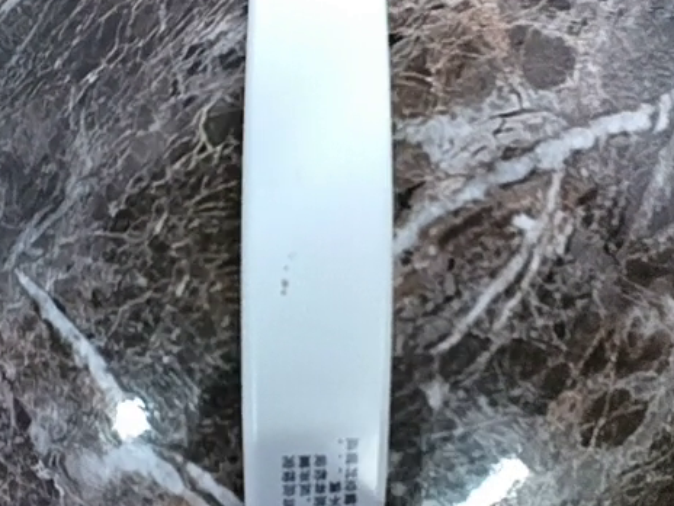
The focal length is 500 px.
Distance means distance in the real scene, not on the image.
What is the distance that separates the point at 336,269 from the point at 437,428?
0.040 m

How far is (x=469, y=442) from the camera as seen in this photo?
3.83 inches

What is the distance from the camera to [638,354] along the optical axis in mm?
101

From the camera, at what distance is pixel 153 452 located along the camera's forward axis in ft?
0.303

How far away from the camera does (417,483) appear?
9.6cm

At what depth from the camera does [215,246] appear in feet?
0.312

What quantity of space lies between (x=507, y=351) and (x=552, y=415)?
1.9 cm

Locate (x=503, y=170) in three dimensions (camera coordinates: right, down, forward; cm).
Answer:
(3.5, -1.7, 10.0)

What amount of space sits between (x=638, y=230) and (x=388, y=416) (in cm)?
7.2

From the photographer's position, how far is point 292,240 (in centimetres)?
8.7

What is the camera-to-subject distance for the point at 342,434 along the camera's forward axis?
0.087 metres

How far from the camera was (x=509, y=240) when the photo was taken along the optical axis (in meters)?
0.100

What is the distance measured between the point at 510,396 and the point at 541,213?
0.128 ft

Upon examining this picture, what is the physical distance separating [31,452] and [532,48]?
0.476 feet

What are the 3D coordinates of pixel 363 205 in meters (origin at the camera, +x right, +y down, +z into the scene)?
(0.005, -0.009, 0.090)

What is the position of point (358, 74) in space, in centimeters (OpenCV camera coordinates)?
(0.4, -3.4, 9.1)

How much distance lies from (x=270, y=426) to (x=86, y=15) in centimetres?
9.7

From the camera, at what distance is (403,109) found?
0.325 feet
